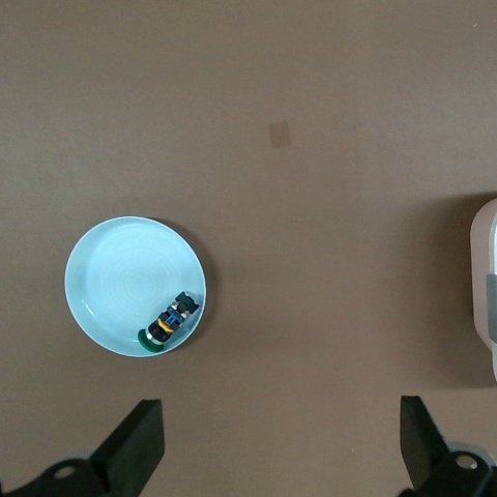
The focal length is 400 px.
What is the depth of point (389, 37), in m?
0.478
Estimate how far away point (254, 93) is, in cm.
49.4
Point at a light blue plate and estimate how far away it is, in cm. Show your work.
Position in the image: (130, 264)
Edge pixels: (65, 286), (205, 286)
Span in the image = 205 - 65 = 140 px
Real span ~ 18.7 cm
Distance from the camera = focal length * real span / span in the image = 400 * 18.7 / 140 = 53.4 cm
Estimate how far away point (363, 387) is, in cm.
54.4
